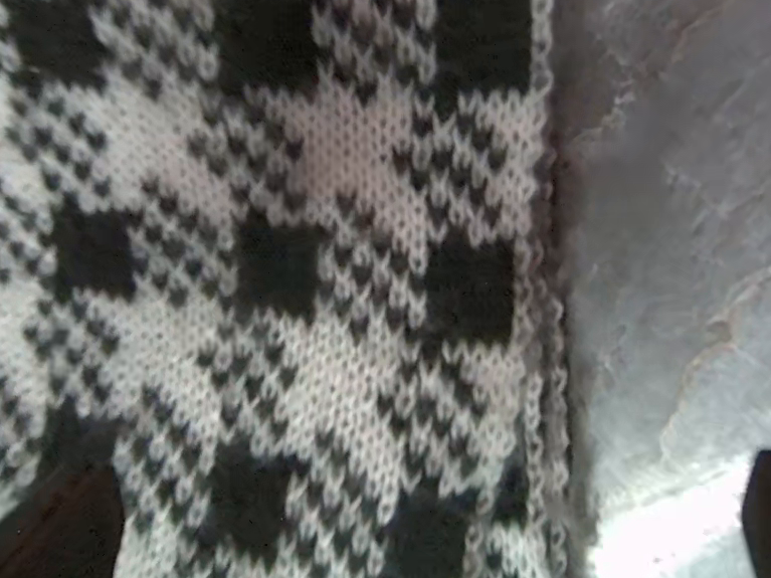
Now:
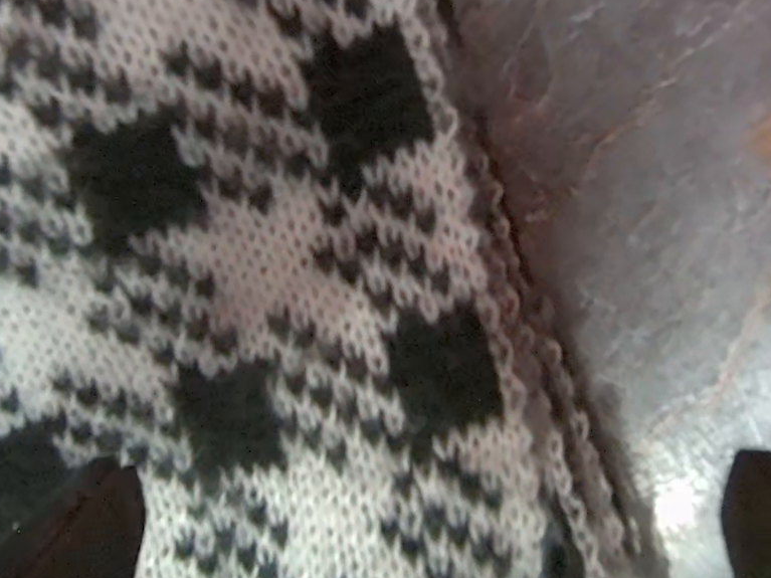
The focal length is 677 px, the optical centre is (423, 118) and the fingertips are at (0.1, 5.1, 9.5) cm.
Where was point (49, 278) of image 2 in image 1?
[169, 97]
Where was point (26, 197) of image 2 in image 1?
[173, 23]
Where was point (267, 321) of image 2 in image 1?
[336, 196]
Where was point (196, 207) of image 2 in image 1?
[309, 80]
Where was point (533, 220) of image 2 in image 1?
[622, 103]
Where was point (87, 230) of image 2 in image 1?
[214, 68]
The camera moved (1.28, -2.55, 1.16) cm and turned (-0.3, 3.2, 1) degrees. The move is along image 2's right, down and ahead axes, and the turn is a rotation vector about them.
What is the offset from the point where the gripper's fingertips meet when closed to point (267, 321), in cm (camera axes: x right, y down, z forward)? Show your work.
Match in image 1: (336, 196)
Lens distortion: small
Without the rotation = (336, 196) rotated by (0.3, -3.2, -1) degrees = (299, 195)
Parallax in y = 195 - 321 = -126 px
Pixels from centre = 195 - 118 = 77 px
Depth = (focal length · move down - pixels from centre · move ahead) / parallax = (677 · (-2.55) - 77 · 1.16) / (-126) = (-1726.35 - 89.32) / (-126) = -1815.67 / (-126) = 14.4 cm
Right of the camera ≈ -3.3 cm
Down from the camera ≈ 4.0 cm
From the fingertips = (right, down, depth) - fingertips = (-3.3, 4.0, 14.4) - (0.1, 5.1, 9.5) = (-3.4, -1.1, 4.9) cm
Between the fingers? no
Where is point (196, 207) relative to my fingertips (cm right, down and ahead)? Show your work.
Match in image 1: (309, 80)
Lens distortion: small
Without the rotation = (309, 80) rotated by (0.3, -3.2, -1) degrees = (269, 78)
Parallax in y = 78 - 207 = -129 px
Pixels from centre = 78 - 118 = -40 px
Depth = (focal length · move down - pixels from centre · move ahead) / parallax = (677 · (-2.55) - (-40) · 1.16) / (-129) = (-1726.35 - (-46.4)) / (-129) = -1679.95 / (-129) = 13.0 cm
Right of the camera = (x - centre x) · depth / focal length = (196 - 423) · 13.0 / 677 = -4.4 cm
Down from the camera = (y - centre y) · depth / focal length = (207 - 118) · 13.0 / 677 = 1.7 cm
From the fingertips = (right, down, depth) - fingertips = (-4.4, 1.7, 13.0) - (0.1, 5.1, 9.5) = (-4.5, -3.4, 3.5) cm
Between the fingers? no
